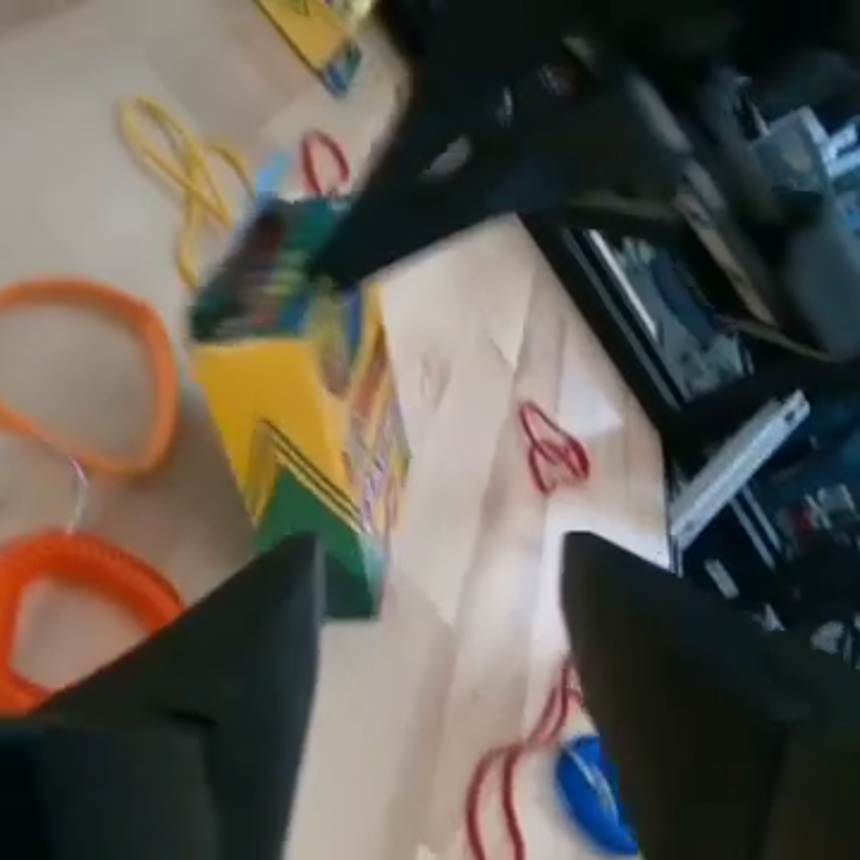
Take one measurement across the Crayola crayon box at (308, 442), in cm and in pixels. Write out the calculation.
Real size ≈ 10.9 cm
Edges: (259, 210), (346, 616)
Size in the image = √((346 - 259)² + (616 - 210)²) = 415 px
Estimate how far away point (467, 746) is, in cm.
27.2
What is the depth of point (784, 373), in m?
0.59
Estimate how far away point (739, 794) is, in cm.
6.4
